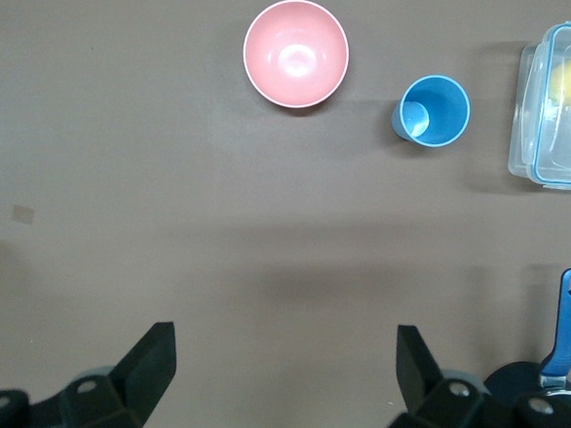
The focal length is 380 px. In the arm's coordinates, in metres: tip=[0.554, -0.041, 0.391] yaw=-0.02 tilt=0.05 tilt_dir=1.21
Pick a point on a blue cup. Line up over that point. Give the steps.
Blue cup: pixel (432, 113)
Where the gripper would land: (300, 216)
Offset right in the picture ≈ 0.187 m
Offset up in the picture ≈ 0.147 m
Picture right, in the arm's axes = (cos(yaw), sin(yaw)) = (cos(-0.02), sin(-0.02)) = (1.000, -0.020)
Picture up, in the arm's axes = (-sin(yaw), cos(yaw)) = (0.020, 1.000)
Move = offset right × picture right + offset up × picture up = 0.187 × (1.000, -0.020) + 0.147 × (0.020, 1.000) = (0.190, 0.143) m
Target = tip + move = (0.554, -0.041) + (0.190, 0.143) = (0.744, 0.102) m
Distance to move = √(0.190² + 0.143²) = 0.238 m
Lined up before moving (within 0.02 m)? 0.238 ≥ 0.02, so no
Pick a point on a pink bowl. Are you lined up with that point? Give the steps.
Pink bowl: pixel (295, 50)
Where the gripper would land: (300, 216)
Offset right in the picture ≈ -0.003 m
Offset up in the picture ≈ 0.235 m
Picture right, in the arm's axes = (cos(yaw), sin(yaw)) = (cos(-0.02), sin(-0.02)) = (1.000, -0.020)
Picture up, in the arm's axes = (-sin(yaw), cos(yaw)) = (0.020, 1.000)
Move = offset right × picture right + offset up × picture up = -0.003 × (1.000, -0.020) + 0.235 × (0.020, 1.000) = (0.002, 0.235) m
Target = tip + move = (0.554, -0.041) + (0.002, 0.235) = (0.556, 0.194) m
Distance to move = √(0.002² + 0.235²) = 0.235 m
Lined up (within 0.02 m)? 0.235 ≥ 0.02, so no
